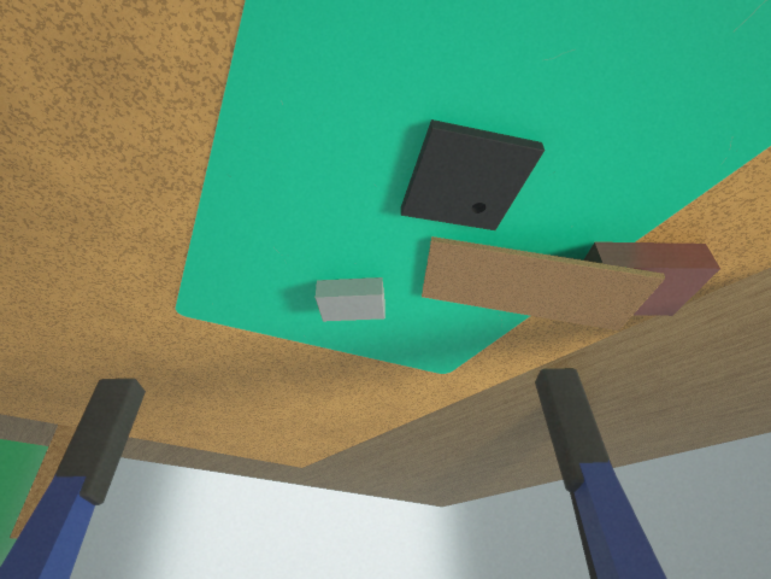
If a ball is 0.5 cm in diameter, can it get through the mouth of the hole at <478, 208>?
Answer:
Yes
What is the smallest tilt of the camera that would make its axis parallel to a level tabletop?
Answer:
36 degrees
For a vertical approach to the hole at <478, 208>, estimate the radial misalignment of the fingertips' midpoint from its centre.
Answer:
13.1 cm
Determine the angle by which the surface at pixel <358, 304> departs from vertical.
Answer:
90 degrees
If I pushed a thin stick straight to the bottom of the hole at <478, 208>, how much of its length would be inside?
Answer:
0.5 cm
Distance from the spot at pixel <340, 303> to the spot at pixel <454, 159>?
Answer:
16.1 cm
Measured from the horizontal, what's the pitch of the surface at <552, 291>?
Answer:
11 degrees
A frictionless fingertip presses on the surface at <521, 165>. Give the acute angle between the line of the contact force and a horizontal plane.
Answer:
90 degrees
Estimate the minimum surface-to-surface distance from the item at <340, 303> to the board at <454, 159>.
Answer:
8.1 cm
